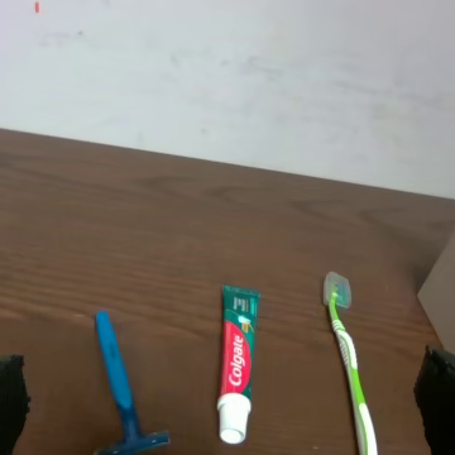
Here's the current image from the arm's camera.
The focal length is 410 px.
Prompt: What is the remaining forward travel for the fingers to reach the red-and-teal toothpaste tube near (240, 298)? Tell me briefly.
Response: 21.9 centimeters ahead.

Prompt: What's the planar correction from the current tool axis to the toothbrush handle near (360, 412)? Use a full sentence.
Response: Move the gripper 10.0 centimeters to the right and 16.2 centimeters down.

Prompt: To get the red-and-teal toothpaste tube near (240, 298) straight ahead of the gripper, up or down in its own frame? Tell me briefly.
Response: Move the gripper down.

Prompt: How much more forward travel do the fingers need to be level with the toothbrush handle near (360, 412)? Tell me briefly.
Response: 12.4 centimeters or so.

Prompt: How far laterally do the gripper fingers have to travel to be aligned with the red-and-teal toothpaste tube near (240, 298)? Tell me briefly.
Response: My estimate is 2.3 centimeters to the right.

